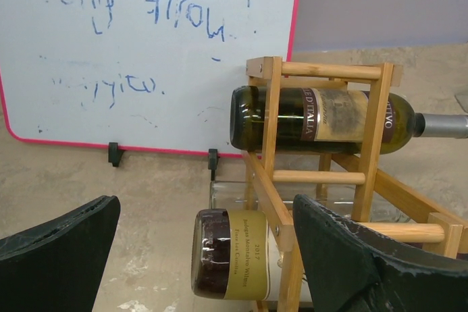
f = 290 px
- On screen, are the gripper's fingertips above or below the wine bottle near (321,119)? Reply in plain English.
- The gripper's fingertips appear below the wine bottle near (321,119) in the photo.
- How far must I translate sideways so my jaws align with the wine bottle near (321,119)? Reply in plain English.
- 11.4 centimetres to the right to line up with the wine bottle near (321,119).
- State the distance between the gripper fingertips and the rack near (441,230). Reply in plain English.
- I estimate 16.3 centimetres.
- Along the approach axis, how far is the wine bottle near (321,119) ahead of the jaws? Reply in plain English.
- Around 14.8 centimetres to go.
